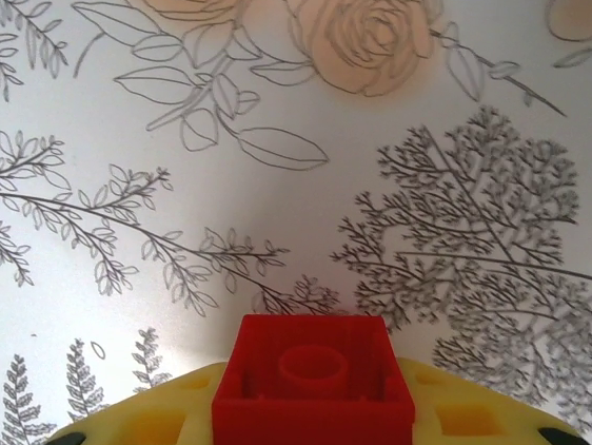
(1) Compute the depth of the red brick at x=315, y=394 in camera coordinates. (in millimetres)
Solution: About 76 mm from the camera.
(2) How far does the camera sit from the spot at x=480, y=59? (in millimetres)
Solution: Roughly 85 mm from the viewpoint.
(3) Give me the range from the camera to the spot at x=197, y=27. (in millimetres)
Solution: The camera is 88 mm from the spot at x=197, y=27.
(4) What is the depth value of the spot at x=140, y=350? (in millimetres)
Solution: About 105 mm.
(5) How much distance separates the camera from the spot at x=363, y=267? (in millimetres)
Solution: I'd say 96 mm.
